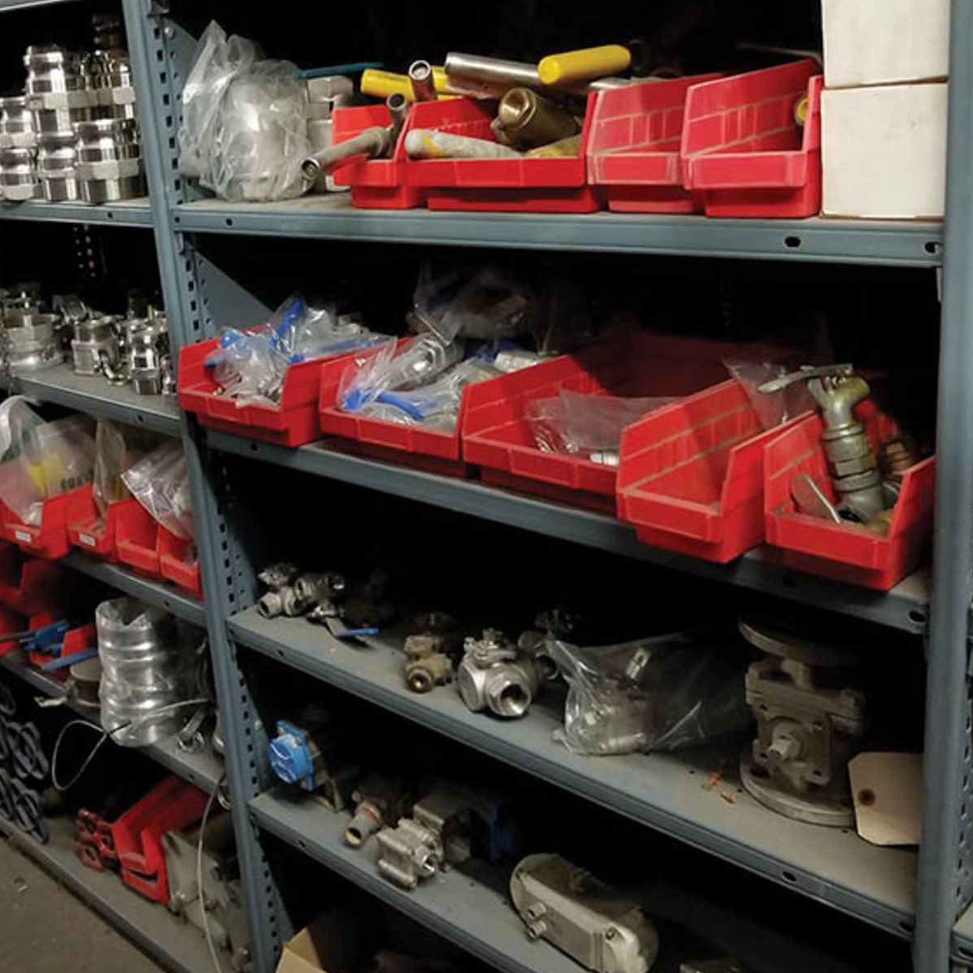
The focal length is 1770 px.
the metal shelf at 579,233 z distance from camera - 179cm.
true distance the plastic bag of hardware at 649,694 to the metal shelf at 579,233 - 57cm.
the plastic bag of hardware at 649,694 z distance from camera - 203cm.
